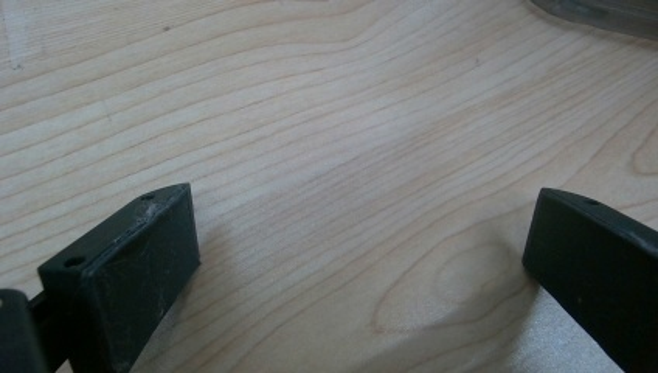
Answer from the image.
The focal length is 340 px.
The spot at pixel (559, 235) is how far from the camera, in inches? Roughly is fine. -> The camera is 3 inches from the spot at pixel (559, 235).
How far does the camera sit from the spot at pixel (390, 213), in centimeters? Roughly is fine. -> I'd estimate 10 centimeters.
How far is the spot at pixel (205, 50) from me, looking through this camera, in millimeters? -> It's about 130 millimeters away.
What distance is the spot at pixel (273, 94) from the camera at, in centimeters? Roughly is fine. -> The camera is 12 centimeters from the spot at pixel (273, 94).
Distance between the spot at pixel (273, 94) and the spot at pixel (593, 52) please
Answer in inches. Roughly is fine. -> roughly 5 inches
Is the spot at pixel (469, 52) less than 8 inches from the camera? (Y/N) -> Y
